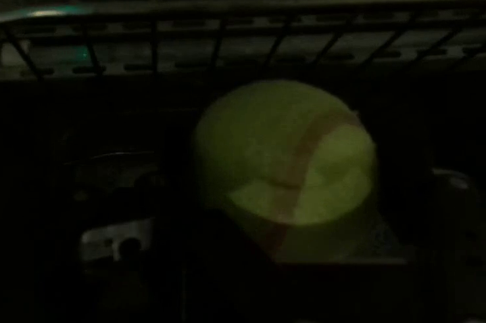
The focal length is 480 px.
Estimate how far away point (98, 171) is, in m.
0.323
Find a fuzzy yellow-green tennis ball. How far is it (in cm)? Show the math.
Pixel: (282, 139)
Opposite edges: (197, 170), (375, 170)
Span in pixels = 375 − 197 = 178 px
Real span ≈ 5.3 cm
Distance = focal length × real span / span in pixels = 480 × 5.3 / 178 = 14.3 cm
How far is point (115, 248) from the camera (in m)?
0.116
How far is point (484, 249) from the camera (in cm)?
9.0
